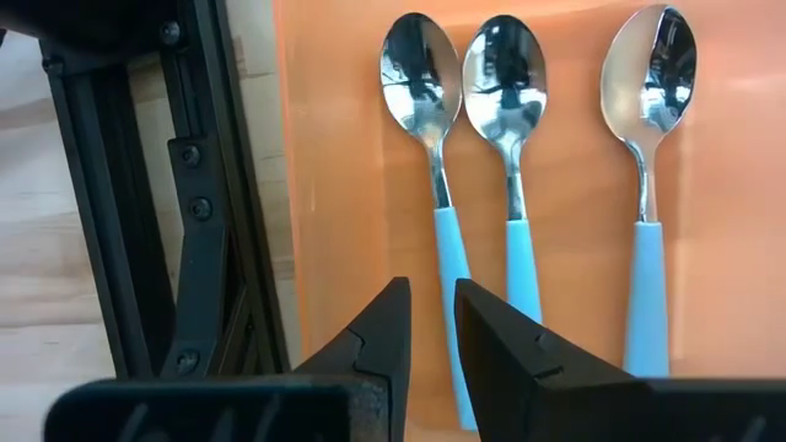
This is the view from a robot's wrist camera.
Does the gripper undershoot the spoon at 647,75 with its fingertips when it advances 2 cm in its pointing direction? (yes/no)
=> yes
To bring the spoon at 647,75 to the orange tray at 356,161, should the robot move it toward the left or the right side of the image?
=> left
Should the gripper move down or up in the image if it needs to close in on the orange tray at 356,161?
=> up
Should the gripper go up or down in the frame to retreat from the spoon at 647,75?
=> down
